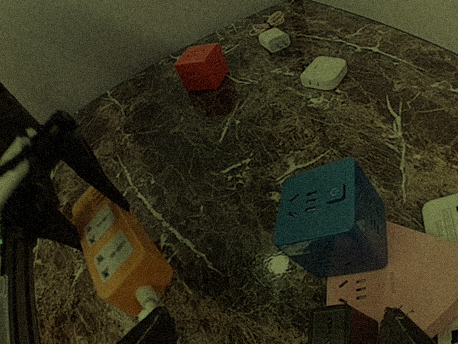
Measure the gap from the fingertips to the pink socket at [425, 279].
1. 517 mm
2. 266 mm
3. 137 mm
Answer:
3
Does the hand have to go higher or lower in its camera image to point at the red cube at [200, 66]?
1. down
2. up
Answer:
2
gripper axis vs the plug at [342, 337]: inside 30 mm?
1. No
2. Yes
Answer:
1
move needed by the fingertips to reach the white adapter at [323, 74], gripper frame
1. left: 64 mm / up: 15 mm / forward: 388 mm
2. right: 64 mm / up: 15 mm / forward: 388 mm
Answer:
2
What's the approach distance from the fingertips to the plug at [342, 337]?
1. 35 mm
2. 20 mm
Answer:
1
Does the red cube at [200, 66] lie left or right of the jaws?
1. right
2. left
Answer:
2
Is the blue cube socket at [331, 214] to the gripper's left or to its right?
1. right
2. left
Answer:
1
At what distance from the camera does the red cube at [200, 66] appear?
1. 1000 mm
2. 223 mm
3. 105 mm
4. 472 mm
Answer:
4
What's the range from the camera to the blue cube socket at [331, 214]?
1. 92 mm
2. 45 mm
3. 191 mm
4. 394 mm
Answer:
3
